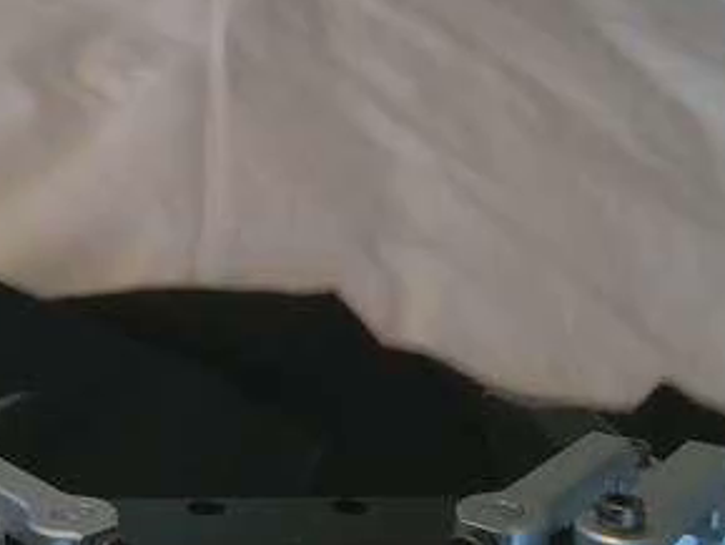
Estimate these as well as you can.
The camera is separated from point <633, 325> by 50.4 cm.
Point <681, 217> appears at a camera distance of 61.1 cm.
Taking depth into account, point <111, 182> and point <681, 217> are 34.6 cm apart.
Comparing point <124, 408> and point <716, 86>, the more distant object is point <716, 86>.
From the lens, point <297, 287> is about 42.2 cm away.
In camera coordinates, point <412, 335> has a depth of 43.5 cm.
